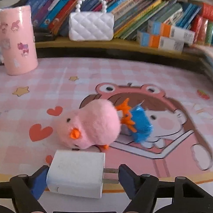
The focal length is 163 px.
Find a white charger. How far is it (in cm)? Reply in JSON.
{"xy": [76, 176], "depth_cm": 12.9}
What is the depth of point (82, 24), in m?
0.369
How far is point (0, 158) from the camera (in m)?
0.185
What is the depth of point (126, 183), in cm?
11.4
